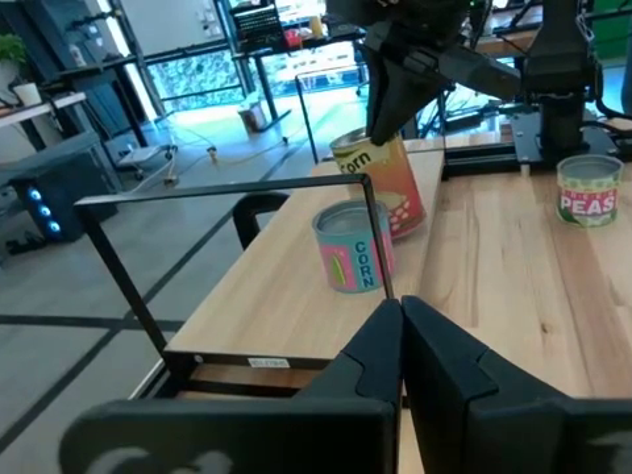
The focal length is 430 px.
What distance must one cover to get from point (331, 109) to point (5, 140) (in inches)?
96.36

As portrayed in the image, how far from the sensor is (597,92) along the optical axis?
1.608 feet

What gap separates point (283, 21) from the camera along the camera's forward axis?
11.085ft

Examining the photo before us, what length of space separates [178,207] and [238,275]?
2722mm

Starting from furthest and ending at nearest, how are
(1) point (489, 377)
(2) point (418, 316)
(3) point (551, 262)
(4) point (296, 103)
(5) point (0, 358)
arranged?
(4) point (296, 103), (5) point (0, 358), (3) point (551, 262), (2) point (418, 316), (1) point (489, 377)

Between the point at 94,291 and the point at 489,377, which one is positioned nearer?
the point at 489,377

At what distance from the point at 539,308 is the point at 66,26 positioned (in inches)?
167.88

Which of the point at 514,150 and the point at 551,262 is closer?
the point at 551,262

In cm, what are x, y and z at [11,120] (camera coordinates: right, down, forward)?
(-183.6, -70.5, 276.6)

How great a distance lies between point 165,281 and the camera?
2166 mm

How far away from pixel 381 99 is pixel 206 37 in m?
3.947

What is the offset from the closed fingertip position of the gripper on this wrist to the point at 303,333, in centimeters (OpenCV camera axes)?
(-3.0, 5.4, 22.2)

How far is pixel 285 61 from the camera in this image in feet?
11.887

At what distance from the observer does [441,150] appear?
58.5cm

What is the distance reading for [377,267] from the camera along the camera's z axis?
1.137 ft

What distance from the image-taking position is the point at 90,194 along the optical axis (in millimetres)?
2976

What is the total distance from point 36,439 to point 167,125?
335.2 centimetres

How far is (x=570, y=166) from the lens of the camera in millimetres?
431

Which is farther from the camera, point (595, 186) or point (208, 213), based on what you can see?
point (208, 213)

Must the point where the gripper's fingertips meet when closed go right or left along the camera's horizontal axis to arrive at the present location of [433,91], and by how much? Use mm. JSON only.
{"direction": "right", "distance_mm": 71}

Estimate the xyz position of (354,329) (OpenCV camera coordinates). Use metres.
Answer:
(0.030, 0.070, 0.320)

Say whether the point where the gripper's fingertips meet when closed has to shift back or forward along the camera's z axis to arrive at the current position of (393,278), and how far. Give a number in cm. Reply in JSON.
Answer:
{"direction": "forward", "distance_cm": 25.0}

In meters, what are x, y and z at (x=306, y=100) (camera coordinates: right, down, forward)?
(-0.077, -1.192, 3.772)

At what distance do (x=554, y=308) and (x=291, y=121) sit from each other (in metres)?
3.771

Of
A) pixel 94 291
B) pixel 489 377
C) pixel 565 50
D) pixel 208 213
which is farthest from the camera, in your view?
pixel 208 213

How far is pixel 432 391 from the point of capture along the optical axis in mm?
73

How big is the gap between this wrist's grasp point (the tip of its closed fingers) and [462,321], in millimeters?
276
